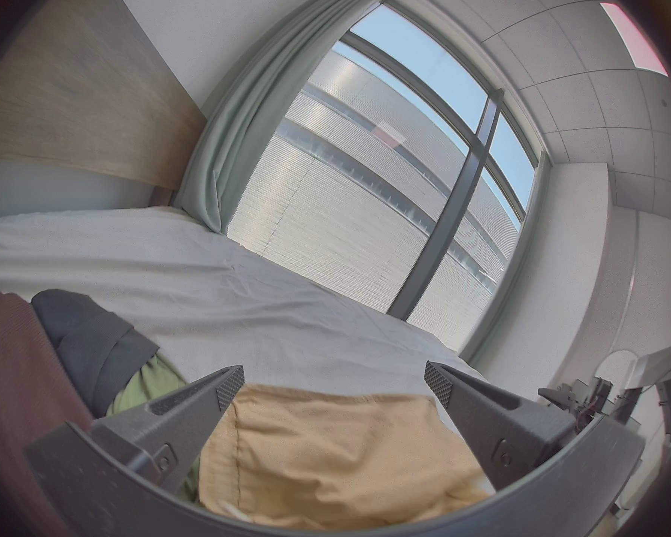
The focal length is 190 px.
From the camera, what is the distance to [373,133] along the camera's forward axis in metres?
1.09

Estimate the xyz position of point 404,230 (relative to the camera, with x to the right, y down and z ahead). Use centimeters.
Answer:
(49.5, -27.1, 132.7)

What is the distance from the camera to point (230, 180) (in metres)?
0.81

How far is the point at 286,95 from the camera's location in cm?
74.6

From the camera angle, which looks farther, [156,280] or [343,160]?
[343,160]

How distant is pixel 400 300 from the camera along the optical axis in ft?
4.61

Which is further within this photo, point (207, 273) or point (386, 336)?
point (386, 336)

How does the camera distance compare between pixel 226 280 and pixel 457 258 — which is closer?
pixel 226 280

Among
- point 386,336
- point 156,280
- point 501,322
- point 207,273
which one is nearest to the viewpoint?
point 156,280

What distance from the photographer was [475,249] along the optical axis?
1.48 meters

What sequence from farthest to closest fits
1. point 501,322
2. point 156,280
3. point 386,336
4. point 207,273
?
point 501,322
point 386,336
point 207,273
point 156,280

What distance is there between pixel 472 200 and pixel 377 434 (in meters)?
1.78

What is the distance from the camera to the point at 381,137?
1114 mm

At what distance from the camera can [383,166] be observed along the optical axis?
1.17m

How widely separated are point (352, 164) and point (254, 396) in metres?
1.22

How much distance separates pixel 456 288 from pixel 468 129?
1.40 meters

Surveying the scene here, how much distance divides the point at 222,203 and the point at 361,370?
36.67 inches

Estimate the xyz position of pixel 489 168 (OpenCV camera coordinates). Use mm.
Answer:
(1459, -946, 1415)

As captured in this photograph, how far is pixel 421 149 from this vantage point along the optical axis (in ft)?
4.00

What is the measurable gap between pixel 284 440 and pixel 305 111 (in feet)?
4.42

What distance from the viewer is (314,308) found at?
650mm

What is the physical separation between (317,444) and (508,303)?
7.357 feet

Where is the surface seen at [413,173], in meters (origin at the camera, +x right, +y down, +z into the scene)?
(0.560, -0.675, 1.245)
